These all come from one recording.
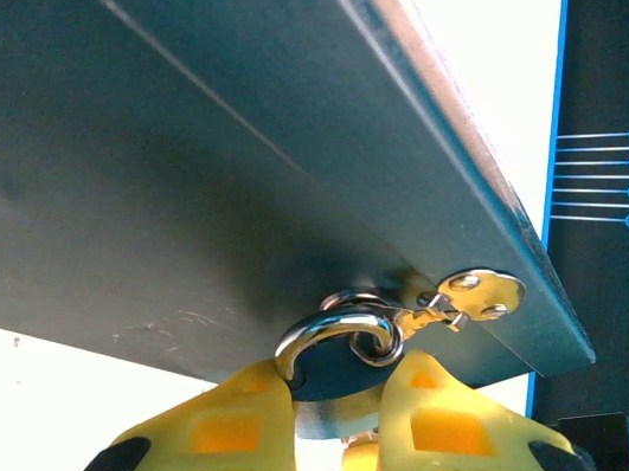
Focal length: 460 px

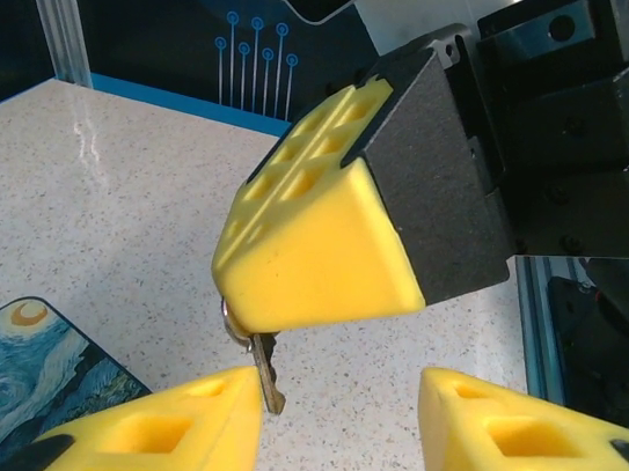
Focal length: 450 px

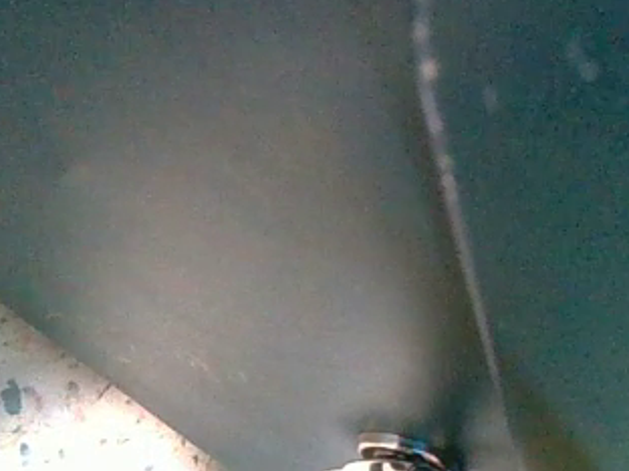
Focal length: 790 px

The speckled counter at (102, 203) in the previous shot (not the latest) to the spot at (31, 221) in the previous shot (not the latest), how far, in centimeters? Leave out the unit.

6.8

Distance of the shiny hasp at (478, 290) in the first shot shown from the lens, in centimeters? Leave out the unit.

7.5

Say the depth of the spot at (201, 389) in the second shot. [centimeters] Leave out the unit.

8.1

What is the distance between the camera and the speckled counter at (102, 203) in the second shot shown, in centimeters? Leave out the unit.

49.7

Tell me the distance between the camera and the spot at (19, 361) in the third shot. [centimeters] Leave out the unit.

10.8

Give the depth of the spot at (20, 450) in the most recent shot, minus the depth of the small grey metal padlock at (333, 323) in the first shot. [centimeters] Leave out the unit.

3.3

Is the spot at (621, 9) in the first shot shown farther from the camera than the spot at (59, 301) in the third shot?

yes

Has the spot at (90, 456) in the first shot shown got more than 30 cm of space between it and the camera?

no

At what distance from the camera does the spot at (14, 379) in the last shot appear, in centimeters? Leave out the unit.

10.7

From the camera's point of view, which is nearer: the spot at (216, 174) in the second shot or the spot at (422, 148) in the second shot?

spot at (422, 148) in the second shot

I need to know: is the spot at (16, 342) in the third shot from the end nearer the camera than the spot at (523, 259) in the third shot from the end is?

no

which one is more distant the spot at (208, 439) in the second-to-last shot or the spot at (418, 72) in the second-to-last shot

spot at (418, 72) in the second-to-last shot

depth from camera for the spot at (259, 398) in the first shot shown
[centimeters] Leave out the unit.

7.6

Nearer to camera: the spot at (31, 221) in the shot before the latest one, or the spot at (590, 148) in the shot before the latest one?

spot at (590, 148) in the shot before the latest one

